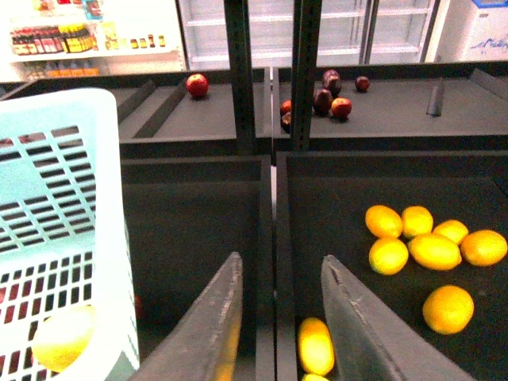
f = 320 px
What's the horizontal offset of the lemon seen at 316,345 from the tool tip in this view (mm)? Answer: right 83 mm
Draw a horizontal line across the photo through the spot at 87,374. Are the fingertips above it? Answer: yes
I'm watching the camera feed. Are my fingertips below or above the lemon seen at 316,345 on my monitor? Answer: above
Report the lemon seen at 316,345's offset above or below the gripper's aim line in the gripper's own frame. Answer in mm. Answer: down 359 mm
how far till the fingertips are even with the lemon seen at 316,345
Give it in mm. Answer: 216 mm
